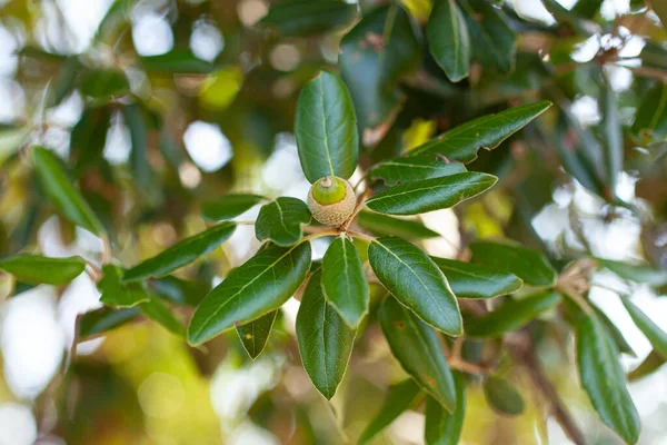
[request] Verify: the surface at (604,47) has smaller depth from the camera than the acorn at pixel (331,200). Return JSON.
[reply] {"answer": false}
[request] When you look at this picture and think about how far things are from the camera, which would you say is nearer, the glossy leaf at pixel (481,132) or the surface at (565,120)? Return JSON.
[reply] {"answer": "glossy leaf at pixel (481,132)"}
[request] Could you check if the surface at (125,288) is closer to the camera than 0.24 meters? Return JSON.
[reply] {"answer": false}
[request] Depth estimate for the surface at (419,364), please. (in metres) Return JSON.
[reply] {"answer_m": 0.322}
